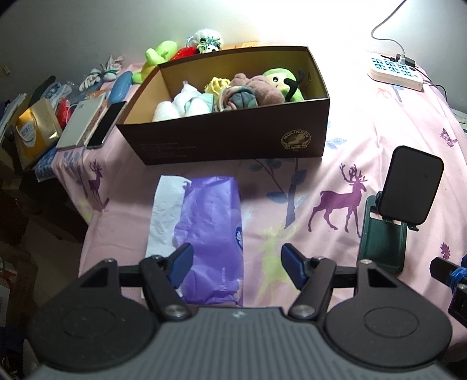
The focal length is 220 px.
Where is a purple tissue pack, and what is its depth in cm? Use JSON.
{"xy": [210, 223], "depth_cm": 23.2}
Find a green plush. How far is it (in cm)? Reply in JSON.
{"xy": [281, 78], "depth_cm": 34.4}
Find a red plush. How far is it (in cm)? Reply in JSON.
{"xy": [185, 52], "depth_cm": 55.7}
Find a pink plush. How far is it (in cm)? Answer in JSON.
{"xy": [266, 94], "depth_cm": 29.6}
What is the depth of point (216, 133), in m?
0.293
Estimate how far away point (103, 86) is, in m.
0.674
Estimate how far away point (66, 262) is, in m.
1.191
